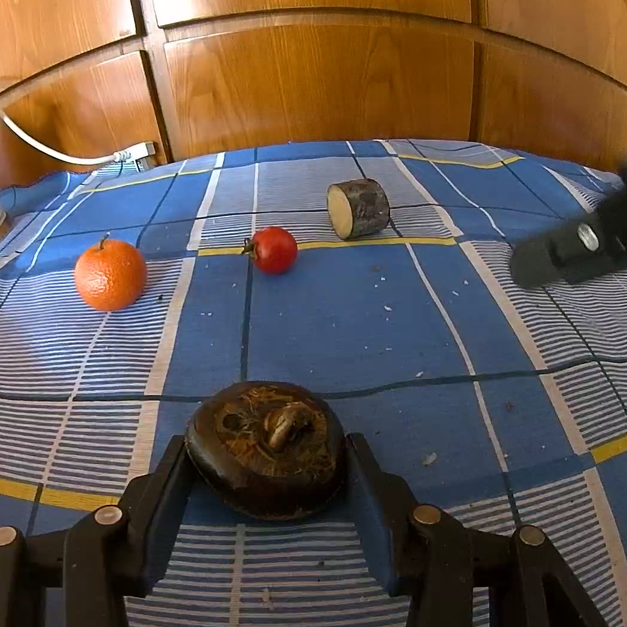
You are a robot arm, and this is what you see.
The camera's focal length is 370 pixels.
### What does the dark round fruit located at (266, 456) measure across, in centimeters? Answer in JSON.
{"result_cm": 4.6}

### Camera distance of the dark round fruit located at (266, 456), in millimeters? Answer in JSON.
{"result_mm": 97}

